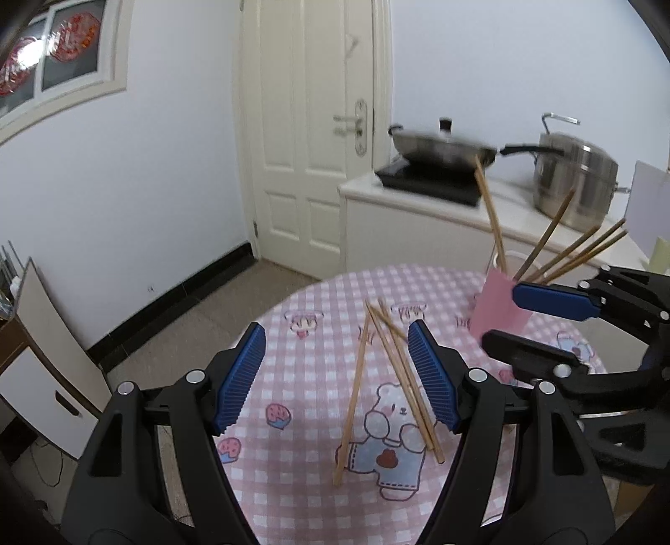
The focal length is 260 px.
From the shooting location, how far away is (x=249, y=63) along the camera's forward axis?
110.0cm

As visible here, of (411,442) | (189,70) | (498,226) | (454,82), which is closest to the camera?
(411,442)

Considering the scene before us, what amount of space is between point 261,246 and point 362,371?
1.599m

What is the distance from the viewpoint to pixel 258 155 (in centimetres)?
139.5

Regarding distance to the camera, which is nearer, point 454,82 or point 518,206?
point 518,206

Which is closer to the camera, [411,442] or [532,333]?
[411,442]

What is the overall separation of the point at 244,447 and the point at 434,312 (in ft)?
1.003

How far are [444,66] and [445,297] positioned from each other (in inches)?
34.52

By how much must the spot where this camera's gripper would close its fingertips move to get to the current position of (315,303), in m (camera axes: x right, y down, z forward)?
(-0.031, 0.033, 0.250)

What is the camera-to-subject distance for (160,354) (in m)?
1.037

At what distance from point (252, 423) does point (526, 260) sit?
0.324 m

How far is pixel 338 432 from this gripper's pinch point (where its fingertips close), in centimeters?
15.9

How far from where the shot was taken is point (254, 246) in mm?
1787

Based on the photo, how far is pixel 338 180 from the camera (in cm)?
120.9

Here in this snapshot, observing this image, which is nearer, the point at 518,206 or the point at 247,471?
the point at 247,471

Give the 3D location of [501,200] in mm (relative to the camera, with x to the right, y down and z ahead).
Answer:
(467, -164, 619)

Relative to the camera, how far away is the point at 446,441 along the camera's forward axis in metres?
0.193

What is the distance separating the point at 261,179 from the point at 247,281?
0.648 meters

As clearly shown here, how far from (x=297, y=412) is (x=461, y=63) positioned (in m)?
1.101

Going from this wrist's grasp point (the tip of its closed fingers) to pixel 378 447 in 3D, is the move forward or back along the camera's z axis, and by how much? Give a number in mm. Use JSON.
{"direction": "forward", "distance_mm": 67}

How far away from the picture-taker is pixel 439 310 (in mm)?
358

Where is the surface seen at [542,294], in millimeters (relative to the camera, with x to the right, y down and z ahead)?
(117, 21, 112)

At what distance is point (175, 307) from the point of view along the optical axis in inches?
52.59

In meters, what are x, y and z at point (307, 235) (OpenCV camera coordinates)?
(-0.168, -0.130, 1.490)

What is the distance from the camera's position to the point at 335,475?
0.172m

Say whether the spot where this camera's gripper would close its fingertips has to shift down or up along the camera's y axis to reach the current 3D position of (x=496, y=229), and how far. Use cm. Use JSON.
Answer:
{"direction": "up", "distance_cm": 7.2}

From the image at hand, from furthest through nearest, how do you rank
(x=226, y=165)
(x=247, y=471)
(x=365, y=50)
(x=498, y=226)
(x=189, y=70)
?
1. (x=226, y=165)
2. (x=189, y=70)
3. (x=365, y=50)
4. (x=498, y=226)
5. (x=247, y=471)
